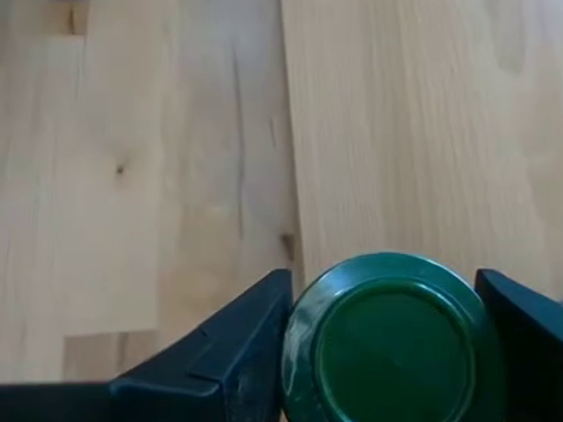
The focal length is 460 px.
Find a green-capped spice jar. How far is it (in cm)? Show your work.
Location: (392, 363)
Opposite edges: (282, 357), (501, 357)
Span in the image = 501 − 282 = 219 px
Real span ≈ 4.1 cm
Distance from the camera = focal length × real span / span in the image = 460 × 4.1 / 219 = 8.6 cm
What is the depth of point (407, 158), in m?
0.237
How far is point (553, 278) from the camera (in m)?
0.227
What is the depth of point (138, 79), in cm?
27.5
